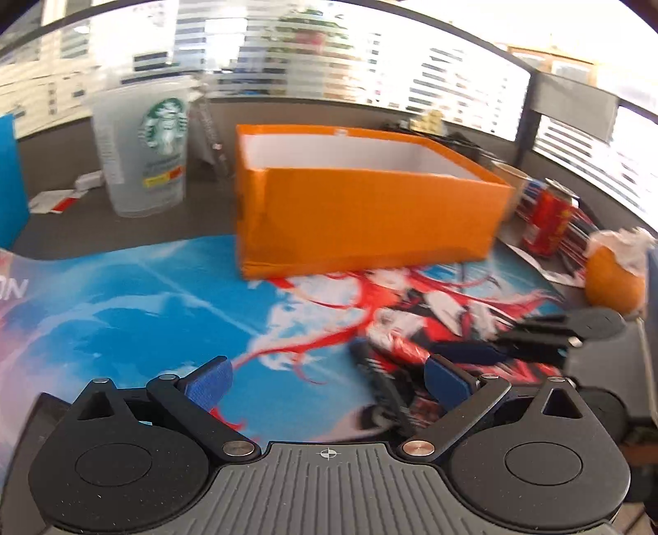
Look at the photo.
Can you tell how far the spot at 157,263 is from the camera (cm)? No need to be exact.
The spot at 157,263 sits about 27 centimeters away.

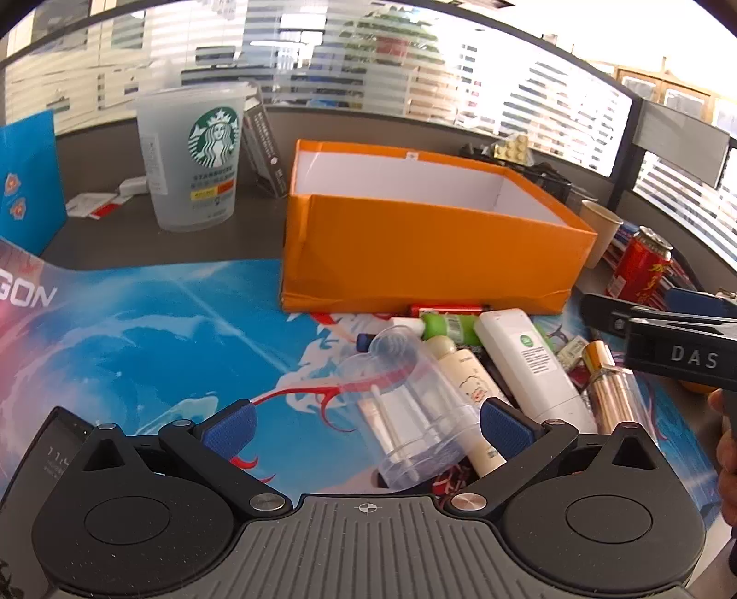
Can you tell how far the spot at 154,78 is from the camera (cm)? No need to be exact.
The spot at 154,78 sits about 37 centimeters away.

